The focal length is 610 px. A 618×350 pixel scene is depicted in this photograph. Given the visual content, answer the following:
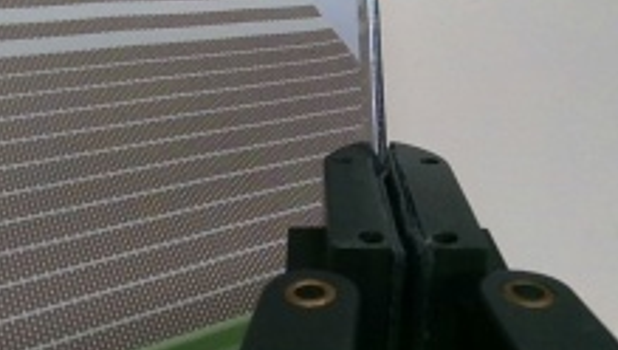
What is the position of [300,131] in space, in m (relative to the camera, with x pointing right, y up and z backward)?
(-0.004, 0.022, -0.300)

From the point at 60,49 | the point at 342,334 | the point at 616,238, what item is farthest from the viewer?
the point at 60,49

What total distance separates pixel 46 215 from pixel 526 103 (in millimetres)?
171

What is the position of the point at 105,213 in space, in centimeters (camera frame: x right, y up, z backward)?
(-7.8, -1.5, -23.7)

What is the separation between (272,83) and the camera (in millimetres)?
317

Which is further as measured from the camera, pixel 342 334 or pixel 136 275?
pixel 136 275

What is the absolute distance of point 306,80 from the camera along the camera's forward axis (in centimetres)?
32.7

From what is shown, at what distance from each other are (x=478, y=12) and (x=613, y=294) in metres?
0.084

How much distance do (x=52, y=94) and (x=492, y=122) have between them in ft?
0.633

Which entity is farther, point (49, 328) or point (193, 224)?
point (193, 224)

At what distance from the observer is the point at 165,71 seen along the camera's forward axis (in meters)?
0.298

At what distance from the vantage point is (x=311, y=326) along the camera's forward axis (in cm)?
6.6

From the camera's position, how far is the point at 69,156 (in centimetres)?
24.8

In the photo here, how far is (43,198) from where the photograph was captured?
0.760 feet

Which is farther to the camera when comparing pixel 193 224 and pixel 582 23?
pixel 193 224

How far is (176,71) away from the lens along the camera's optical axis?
30.1 cm

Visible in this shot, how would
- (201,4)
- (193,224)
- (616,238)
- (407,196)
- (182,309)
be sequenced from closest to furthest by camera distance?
(407,196), (616,238), (182,309), (193,224), (201,4)

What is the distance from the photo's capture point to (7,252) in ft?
0.699

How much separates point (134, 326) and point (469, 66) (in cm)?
13.9

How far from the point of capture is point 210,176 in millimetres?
264

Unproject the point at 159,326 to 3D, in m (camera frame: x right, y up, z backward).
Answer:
(-0.052, -0.052, -0.214)

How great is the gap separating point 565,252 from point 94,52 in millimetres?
231

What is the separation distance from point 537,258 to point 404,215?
7.3cm
